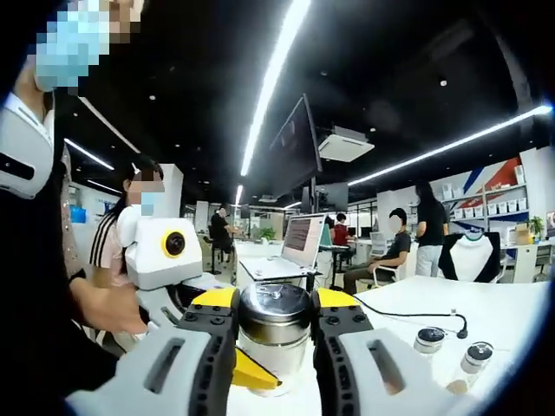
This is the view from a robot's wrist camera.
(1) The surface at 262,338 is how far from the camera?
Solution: approx. 8cm
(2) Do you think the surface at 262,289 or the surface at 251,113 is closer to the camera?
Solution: the surface at 262,289
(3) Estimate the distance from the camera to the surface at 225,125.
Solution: approx. 311cm
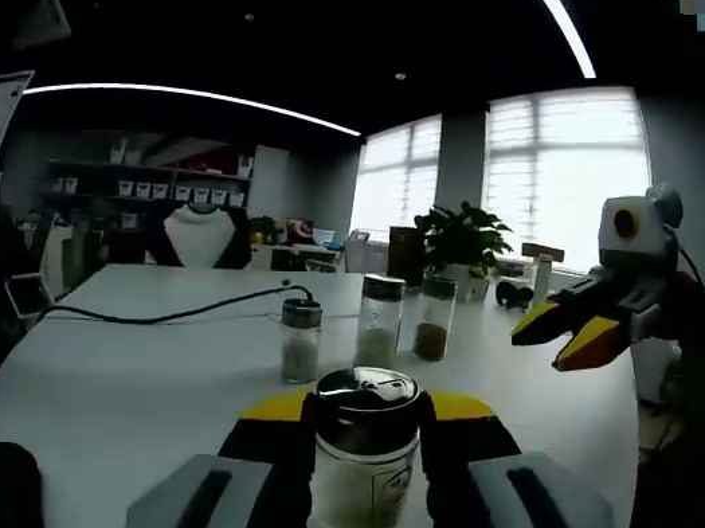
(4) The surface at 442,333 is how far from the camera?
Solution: approx. 40cm
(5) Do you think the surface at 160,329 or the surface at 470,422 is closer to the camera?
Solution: the surface at 470,422
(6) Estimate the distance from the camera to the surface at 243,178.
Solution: approx. 472cm
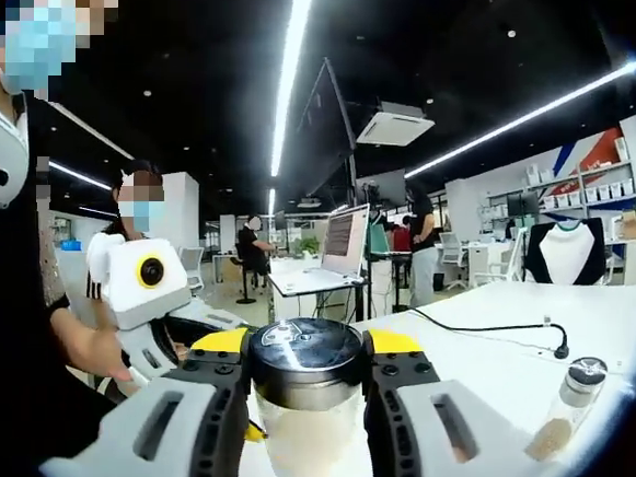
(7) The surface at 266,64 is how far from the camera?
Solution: approx. 198cm
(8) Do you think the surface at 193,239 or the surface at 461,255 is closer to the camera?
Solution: the surface at 461,255
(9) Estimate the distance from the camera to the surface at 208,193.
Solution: approx. 567cm
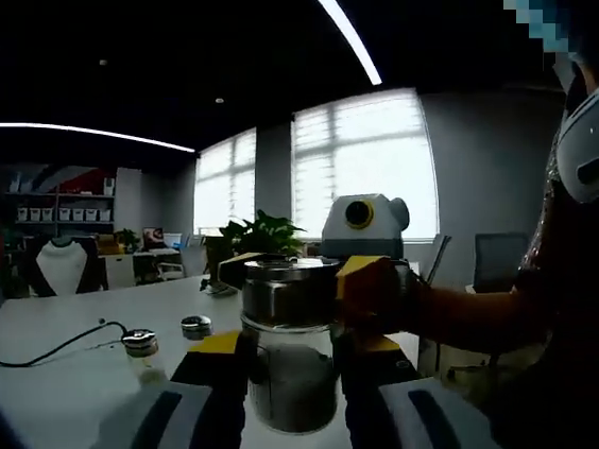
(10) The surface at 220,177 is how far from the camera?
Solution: approx. 374cm
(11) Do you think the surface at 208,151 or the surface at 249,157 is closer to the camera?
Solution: the surface at 249,157
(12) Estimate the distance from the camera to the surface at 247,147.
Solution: approx. 339cm
